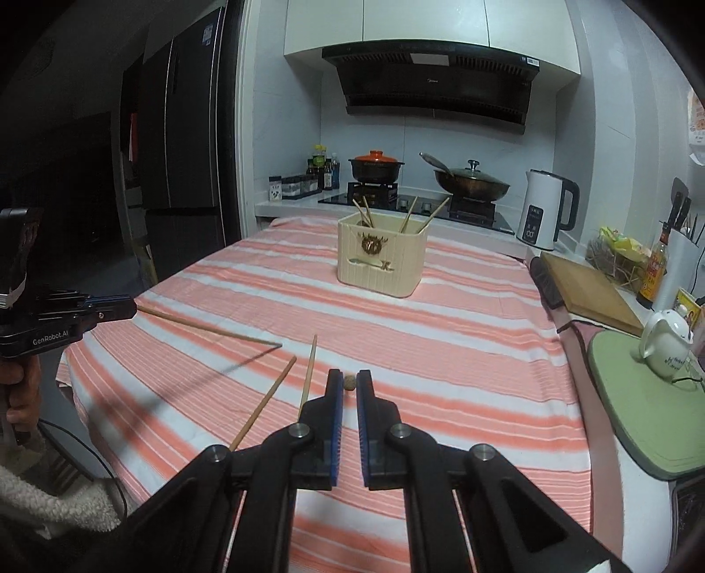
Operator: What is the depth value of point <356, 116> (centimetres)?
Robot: 120.6 centimetres
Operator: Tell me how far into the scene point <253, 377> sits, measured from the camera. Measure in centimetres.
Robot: 32.8 centimetres
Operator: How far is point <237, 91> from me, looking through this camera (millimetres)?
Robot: 729 millimetres
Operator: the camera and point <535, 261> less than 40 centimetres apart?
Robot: no
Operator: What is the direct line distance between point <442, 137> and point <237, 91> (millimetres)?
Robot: 971 millimetres
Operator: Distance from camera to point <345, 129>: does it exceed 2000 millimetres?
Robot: no
